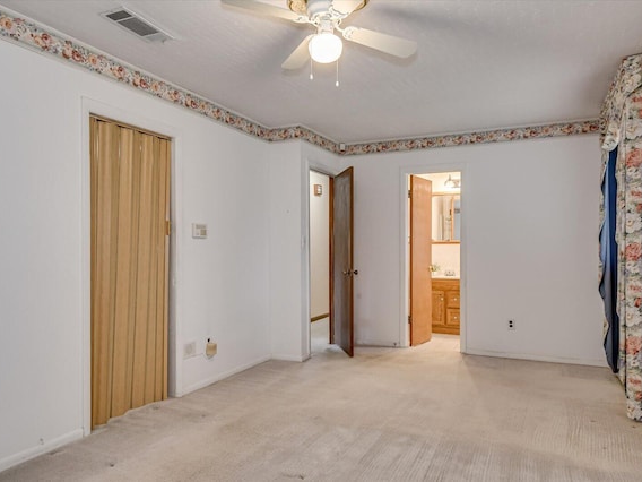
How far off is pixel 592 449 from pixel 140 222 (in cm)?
320

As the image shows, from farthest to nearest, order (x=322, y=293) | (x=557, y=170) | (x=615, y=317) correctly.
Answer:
1. (x=322, y=293)
2. (x=557, y=170)
3. (x=615, y=317)

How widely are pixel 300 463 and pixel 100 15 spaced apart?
8.61ft

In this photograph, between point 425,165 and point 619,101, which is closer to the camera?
point 619,101

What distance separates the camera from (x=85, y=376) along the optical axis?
290 cm

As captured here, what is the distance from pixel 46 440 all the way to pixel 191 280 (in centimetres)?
147

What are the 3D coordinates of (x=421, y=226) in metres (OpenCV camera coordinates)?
(1.20, -0.17, 5.62)

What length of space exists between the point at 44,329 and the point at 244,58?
2038 millimetres

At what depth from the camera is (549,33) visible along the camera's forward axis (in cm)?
271

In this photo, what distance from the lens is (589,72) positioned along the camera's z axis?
10.9 ft

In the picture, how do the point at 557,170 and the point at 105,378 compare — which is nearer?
the point at 105,378

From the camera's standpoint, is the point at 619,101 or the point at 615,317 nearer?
the point at 619,101

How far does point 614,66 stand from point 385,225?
2792 millimetres

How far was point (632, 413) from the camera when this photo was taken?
3030mm

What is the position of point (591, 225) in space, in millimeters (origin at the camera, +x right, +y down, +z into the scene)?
(2636, -149, 4562)

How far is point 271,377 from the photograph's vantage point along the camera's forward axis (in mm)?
4166

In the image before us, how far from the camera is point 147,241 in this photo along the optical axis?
3.44 m

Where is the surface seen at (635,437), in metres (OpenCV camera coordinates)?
(1.88, 1.17, 2.80)

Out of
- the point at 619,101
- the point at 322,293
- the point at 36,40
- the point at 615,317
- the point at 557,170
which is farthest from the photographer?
the point at 322,293

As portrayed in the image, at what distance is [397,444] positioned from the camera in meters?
2.77

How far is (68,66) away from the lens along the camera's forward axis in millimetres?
2837

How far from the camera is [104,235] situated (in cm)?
309

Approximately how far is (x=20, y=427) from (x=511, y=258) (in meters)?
4.33
